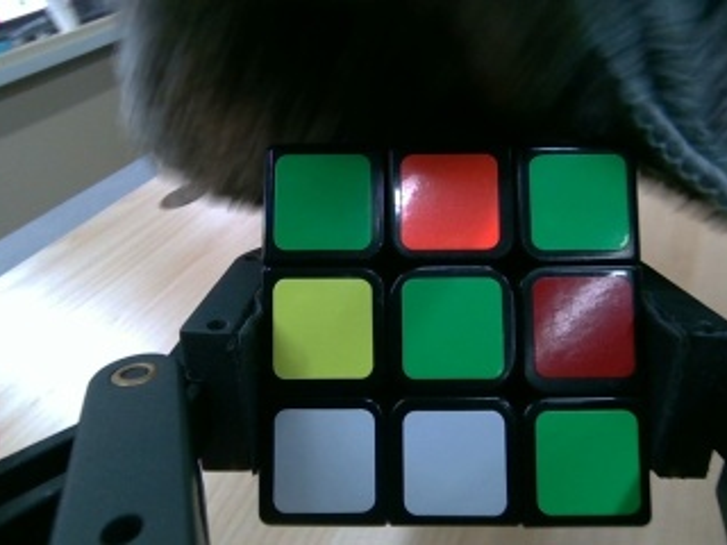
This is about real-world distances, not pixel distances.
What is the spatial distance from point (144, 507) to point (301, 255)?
4.4cm

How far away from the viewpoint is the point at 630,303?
0.077m

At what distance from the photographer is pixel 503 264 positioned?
0.266ft

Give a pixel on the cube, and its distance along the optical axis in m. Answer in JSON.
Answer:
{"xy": [453, 341], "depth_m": 0.080}

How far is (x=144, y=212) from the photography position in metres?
0.489

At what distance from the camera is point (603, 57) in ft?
0.256

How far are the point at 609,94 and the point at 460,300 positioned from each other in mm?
45

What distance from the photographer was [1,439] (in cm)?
28.2

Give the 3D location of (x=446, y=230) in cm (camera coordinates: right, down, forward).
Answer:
(1.4, -0.7, 8.1)

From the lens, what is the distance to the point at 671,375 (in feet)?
0.227

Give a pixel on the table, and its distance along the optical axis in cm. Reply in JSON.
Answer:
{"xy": [48, 330], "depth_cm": 36.0}

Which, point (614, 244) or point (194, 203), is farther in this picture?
point (194, 203)

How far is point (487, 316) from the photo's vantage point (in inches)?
3.13

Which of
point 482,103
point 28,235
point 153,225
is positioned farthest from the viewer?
point 28,235

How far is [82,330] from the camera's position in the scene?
350mm

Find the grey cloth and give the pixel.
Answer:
(700, 94)

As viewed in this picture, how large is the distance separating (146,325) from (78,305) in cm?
8.1

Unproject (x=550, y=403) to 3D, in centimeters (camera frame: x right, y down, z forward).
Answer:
(3.0, 2.1, 7.7)

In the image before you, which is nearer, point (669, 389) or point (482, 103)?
point (669, 389)

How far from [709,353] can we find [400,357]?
0.045 meters
